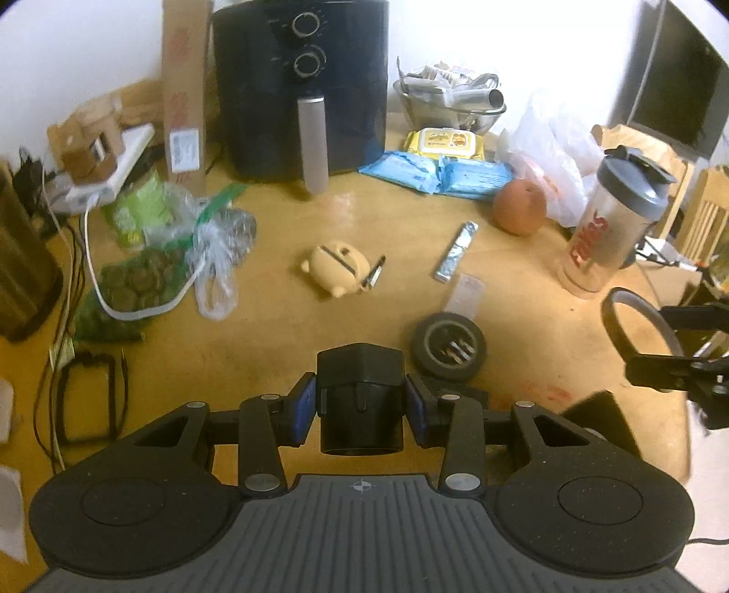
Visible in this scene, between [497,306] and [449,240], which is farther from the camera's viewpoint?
[449,240]

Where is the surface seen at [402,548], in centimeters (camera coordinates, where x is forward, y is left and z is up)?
(4.4, -0.7, -3.9)

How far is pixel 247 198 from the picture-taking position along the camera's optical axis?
1.519 ft

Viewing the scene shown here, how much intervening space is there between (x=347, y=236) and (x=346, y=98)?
7.65 inches

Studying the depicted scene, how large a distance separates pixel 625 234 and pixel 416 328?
0.258 m

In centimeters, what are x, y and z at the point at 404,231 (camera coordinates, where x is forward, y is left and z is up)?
(42.8, -5.5, 9.3)

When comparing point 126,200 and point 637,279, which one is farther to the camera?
point 637,279

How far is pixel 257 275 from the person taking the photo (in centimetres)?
37.5

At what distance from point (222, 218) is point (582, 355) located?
471 millimetres

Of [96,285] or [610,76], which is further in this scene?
[610,76]

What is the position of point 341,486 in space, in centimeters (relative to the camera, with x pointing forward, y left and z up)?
(6.0, 0.4, -3.6)

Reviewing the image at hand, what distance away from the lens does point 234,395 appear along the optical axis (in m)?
0.289

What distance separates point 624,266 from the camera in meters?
0.409

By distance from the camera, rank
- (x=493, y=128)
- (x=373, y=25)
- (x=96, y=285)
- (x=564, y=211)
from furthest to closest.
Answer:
(x=493, y=128) > (x=564, y=211) > (x=373, y=25) > (x=96, y=285)

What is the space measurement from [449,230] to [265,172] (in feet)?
0.918

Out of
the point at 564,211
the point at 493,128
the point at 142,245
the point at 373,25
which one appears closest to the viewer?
the point at 373,25

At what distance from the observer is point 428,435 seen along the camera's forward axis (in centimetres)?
10.3

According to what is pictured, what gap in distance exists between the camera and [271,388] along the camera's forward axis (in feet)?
0.971

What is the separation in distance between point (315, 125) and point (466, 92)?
0.875 feet

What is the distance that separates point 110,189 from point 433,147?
476 millimetres

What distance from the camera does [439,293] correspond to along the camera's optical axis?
0.369 m

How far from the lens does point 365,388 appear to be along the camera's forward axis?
0.132 meters

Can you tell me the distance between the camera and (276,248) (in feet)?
1.317
